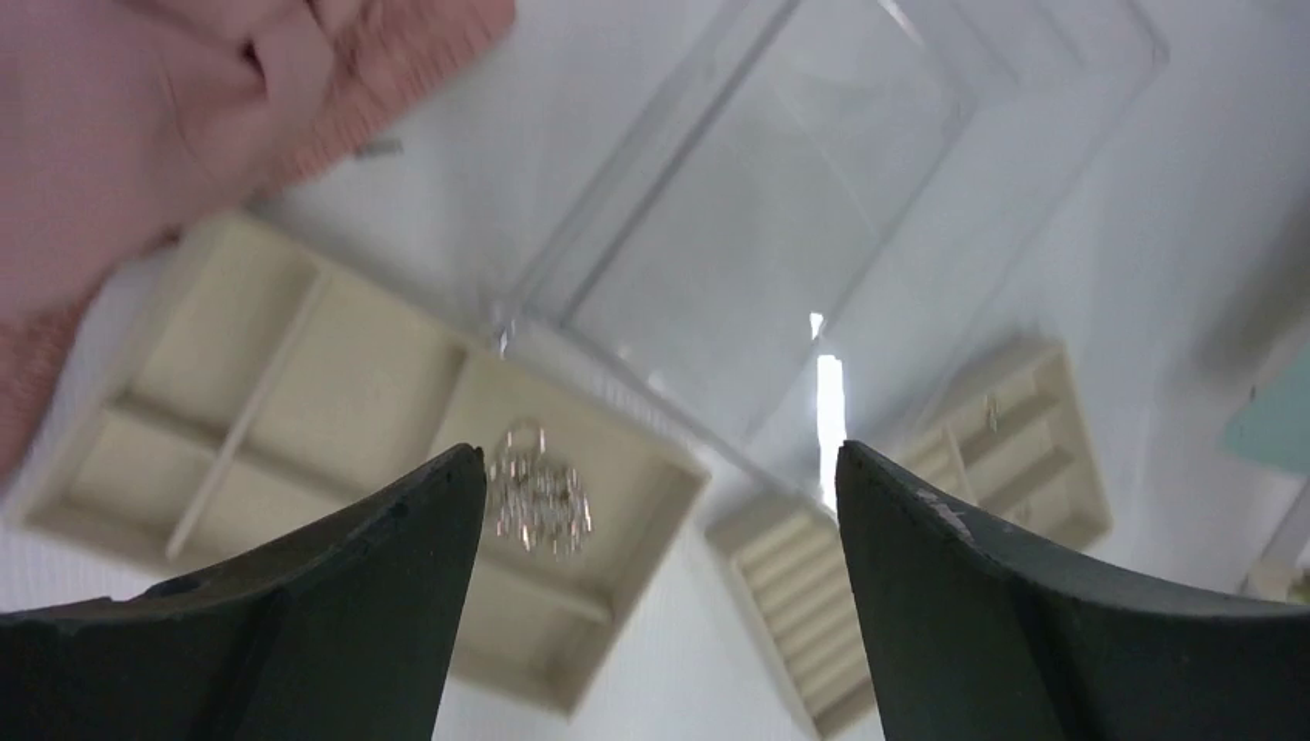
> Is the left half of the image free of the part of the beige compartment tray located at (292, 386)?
No.
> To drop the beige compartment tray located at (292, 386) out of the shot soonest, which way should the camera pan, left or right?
Right.
